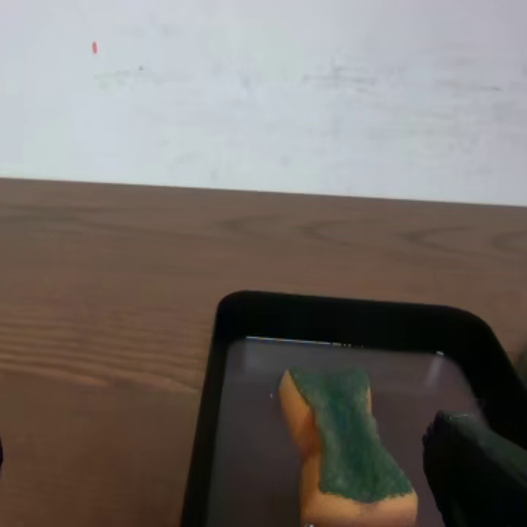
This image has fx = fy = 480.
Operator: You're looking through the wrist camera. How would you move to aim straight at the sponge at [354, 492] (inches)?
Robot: right: 2.7, down: 5.0
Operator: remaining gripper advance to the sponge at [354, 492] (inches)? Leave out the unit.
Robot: 3.4
